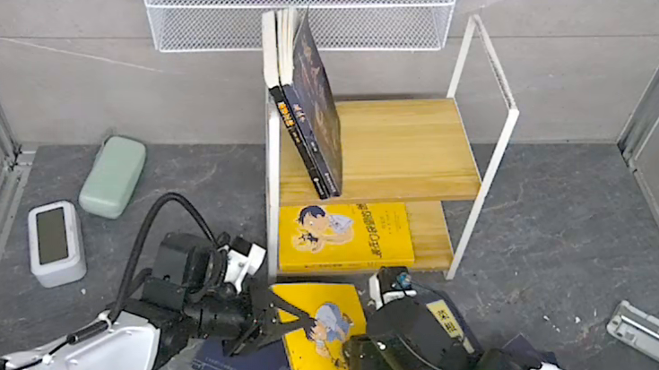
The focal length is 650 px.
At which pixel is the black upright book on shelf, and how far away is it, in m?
(293, 55), 0.763 m
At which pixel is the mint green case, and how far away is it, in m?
(111, 179), 1.154 m
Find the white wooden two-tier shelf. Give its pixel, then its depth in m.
(415, 152), 0.936 m
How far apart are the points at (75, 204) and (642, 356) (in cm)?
91.9
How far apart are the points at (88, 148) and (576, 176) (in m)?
0.907
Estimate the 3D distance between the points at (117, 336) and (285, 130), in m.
0.309
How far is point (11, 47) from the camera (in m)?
1.103
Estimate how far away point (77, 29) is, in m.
1.078
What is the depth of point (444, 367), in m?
0.635
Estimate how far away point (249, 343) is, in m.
0.802
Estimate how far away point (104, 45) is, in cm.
109.8
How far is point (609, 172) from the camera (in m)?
1.206
